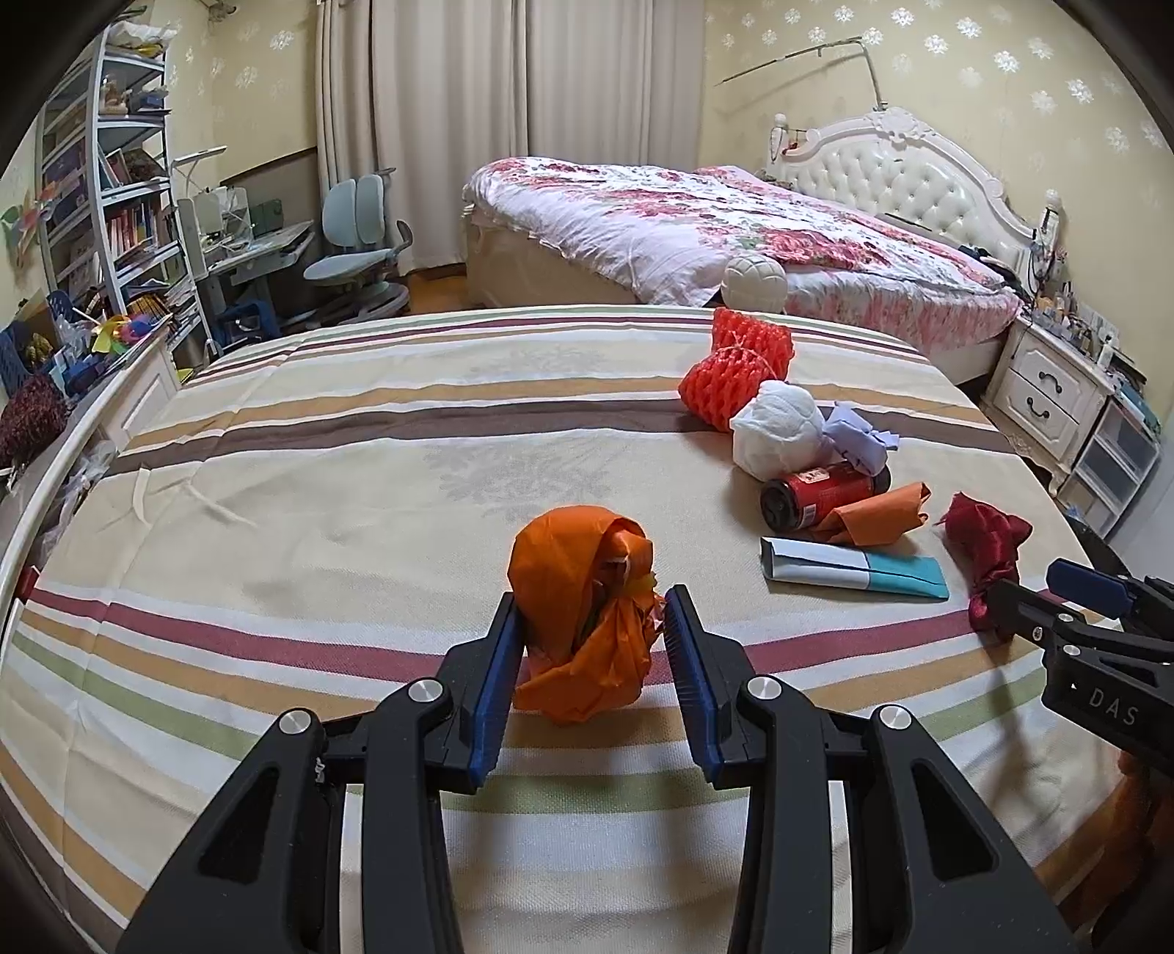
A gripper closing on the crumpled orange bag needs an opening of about 3.4 cm.
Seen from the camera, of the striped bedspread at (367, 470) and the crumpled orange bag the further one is the striped bedspread.
